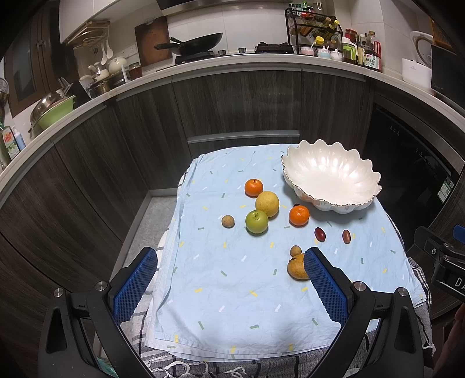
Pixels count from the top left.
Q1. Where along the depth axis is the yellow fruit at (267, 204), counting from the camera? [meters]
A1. Roughly 0.376 m.

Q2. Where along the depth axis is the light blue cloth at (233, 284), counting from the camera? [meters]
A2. Roughly 0.299 m.

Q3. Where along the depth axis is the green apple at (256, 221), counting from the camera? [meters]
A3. Roughly 0.355 m.

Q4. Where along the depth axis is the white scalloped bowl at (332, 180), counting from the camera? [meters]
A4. Roughly 0.457 m.

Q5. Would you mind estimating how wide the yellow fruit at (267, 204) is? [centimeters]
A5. Roughly 5.6 cm.

